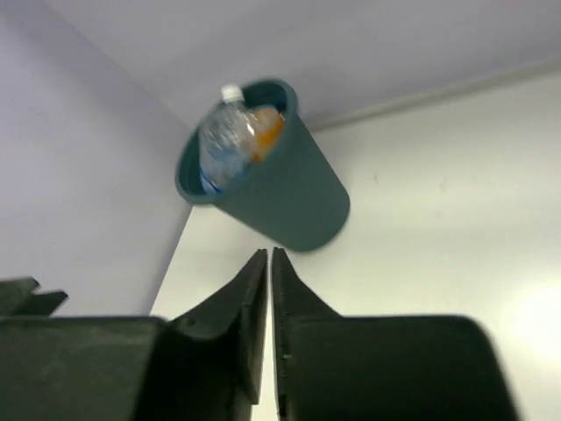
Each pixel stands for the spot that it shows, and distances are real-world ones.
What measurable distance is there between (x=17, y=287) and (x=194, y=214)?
0.619 meters

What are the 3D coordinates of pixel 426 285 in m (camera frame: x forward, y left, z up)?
(0.486, -0.203, -0.102)

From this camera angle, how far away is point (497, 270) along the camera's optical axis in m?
0.443

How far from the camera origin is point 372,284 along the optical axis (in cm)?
53.3

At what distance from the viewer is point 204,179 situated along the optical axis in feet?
1.696

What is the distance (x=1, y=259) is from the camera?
63.4 centimetres

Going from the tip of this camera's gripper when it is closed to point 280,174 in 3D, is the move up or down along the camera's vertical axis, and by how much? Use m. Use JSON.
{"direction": "up", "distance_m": 0.072}

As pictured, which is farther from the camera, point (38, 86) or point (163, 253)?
point (163, 253)

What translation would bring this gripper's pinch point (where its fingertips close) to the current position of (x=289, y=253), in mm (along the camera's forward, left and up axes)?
(509, -19, -56)

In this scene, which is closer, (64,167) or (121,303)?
(64,167)

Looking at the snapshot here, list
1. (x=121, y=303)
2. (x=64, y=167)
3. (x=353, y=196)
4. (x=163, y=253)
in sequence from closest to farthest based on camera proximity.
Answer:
(x=353, y=196) → (x=64, y=167) → (x=121, y=303) → (x=163, y=253)

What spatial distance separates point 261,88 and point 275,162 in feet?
0.532

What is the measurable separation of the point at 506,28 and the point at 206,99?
0.633 meters

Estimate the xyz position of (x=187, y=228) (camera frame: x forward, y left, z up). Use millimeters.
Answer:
(920, 252, -41)

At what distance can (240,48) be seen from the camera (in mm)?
704

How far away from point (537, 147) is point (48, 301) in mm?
680

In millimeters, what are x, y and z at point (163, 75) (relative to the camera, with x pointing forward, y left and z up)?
(830, 286, 330)

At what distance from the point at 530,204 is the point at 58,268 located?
84.2cm

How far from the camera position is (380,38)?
60.7 cm

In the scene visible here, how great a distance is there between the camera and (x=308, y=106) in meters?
0.794

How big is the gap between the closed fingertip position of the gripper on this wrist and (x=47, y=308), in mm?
382

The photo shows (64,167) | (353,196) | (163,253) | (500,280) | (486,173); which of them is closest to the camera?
(500,280)

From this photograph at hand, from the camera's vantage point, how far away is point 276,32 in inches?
25.72

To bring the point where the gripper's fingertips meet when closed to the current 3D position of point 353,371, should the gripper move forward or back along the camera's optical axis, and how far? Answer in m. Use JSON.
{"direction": "back", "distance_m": 0.114}

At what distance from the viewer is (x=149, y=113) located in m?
0.901

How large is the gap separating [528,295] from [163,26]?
2.557 ft
